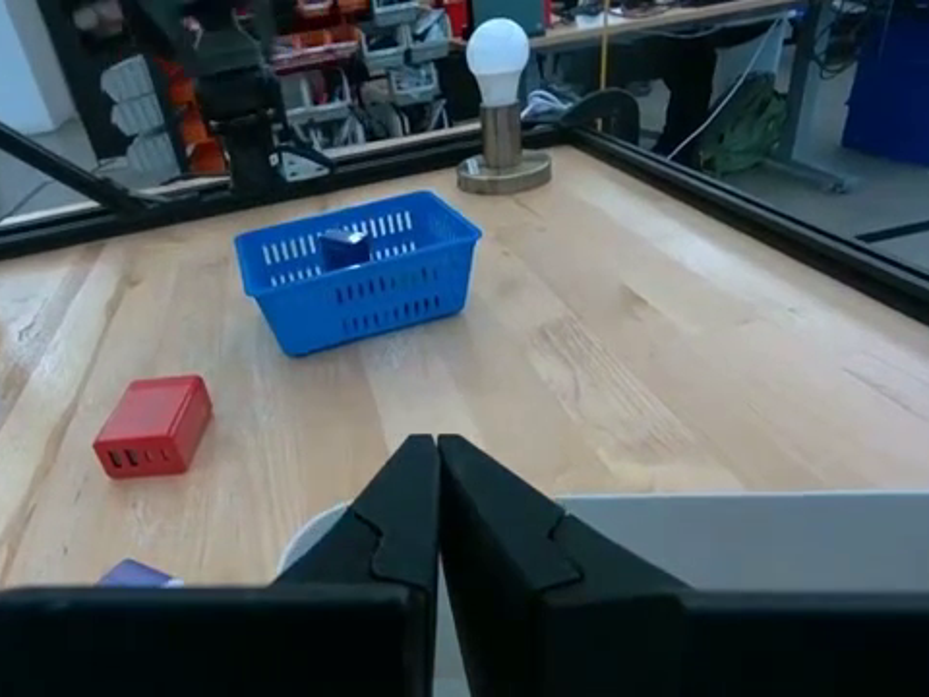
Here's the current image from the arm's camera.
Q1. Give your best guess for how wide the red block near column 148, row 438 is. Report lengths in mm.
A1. 57 mm wide.

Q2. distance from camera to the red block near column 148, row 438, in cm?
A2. Depth: 32.6 cm.

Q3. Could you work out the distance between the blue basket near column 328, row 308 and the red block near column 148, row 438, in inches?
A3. Roughly 5.6 in in a straight line.

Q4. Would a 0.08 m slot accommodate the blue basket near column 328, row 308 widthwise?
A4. no

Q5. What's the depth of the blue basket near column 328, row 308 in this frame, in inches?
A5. Around 16.1 in.

